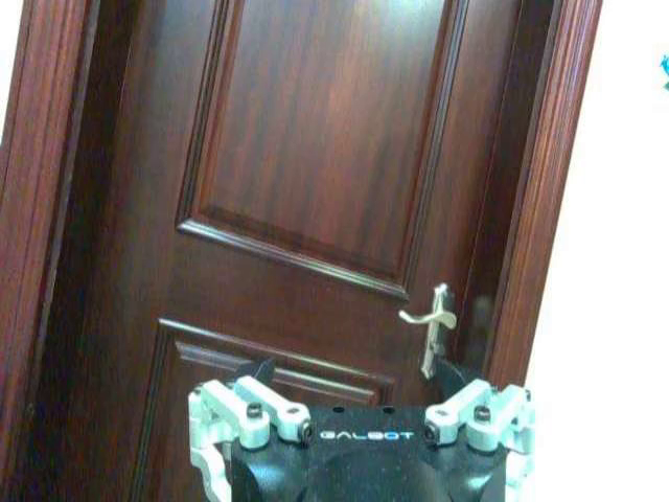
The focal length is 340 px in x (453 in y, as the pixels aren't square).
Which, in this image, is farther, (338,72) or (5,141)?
(338,72)

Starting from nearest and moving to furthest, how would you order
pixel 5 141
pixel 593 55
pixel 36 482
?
1. pixel 5 141
2. pixel 36 482
3. pixel 593 55

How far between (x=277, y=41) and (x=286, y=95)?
3.04 inches

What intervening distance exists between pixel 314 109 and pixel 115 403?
0.559 meters

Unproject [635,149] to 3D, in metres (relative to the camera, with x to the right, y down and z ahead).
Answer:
(0.589, -0.153, 0.679)

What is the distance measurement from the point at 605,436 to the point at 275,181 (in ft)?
2.587

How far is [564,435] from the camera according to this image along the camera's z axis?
0.692 metres

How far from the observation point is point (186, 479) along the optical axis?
26.04 inches

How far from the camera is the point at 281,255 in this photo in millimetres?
665

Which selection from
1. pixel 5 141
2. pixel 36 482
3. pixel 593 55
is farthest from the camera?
pixel 593 55

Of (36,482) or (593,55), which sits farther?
(593,55)

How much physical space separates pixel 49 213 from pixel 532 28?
88.2 cm

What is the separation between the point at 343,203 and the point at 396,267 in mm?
151

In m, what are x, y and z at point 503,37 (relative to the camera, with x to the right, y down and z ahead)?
(0.346, -0.341, 0.720)

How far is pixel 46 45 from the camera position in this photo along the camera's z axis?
0.484 meters

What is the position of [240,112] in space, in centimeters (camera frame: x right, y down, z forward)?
(-18.7, -19.7, 63.9)

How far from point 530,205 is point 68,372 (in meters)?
0.859

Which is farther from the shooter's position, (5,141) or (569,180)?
(569,180)

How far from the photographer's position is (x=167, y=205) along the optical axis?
0.620 m

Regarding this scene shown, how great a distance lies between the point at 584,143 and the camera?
658mm

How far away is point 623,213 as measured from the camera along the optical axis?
0.682 metres

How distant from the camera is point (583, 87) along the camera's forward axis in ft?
2.043

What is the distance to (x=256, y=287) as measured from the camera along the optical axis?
0.661m
